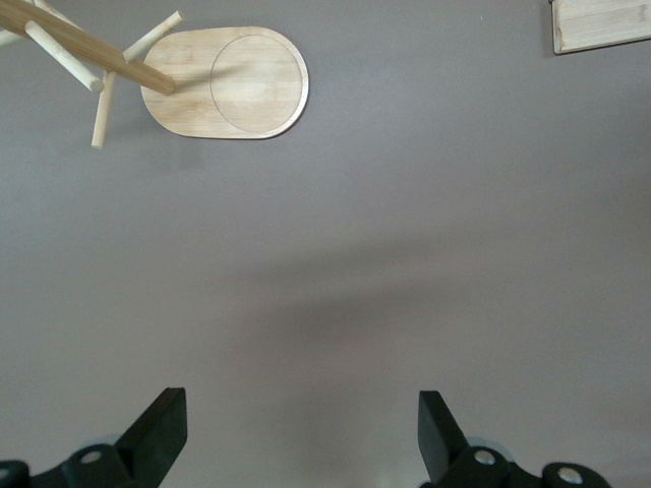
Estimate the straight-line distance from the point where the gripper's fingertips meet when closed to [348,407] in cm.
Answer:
47.8

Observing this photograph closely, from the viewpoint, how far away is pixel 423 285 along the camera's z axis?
56.0cm

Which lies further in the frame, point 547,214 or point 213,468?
point 213,468

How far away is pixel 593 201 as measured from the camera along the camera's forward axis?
53.0cm

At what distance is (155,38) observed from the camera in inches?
14.77

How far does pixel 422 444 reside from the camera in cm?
14.0

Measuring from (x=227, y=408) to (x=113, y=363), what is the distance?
0.614 feet

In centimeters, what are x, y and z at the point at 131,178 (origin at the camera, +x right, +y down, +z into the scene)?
(-27.2, -9.7, 54.1)

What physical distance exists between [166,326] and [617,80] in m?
0.699

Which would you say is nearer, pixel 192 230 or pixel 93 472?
pixel 93 472

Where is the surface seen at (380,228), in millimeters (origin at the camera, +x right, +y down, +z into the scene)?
(72, -28, 546)

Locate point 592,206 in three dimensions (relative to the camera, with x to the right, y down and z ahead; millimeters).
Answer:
(359, -57, 531)

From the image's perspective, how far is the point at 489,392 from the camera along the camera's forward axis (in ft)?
1.943

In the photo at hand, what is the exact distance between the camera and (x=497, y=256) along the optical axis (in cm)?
54.9

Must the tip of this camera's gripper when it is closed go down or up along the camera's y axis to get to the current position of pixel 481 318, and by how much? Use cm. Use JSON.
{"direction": "down", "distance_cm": 3.9}

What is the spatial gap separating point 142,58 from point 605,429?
85.2 centimetres

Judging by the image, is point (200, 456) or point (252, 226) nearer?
point (252, 226)

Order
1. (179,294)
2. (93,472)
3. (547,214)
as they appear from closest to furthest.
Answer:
(93,472), (547,214), (179,294)

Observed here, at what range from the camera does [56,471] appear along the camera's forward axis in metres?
0.105

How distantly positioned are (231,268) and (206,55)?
28.4 cm

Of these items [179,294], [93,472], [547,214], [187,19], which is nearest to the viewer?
[93,472]

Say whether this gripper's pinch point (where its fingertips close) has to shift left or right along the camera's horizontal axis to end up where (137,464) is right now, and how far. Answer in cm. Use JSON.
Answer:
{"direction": "left", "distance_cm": 4.6}

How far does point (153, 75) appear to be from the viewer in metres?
0.448

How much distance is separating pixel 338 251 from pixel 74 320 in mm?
409

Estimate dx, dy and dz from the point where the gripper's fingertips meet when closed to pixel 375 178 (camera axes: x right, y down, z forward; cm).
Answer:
(7.4, -15.7, 36.8)

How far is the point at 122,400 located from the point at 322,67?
0.576 m

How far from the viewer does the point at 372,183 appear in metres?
0.534
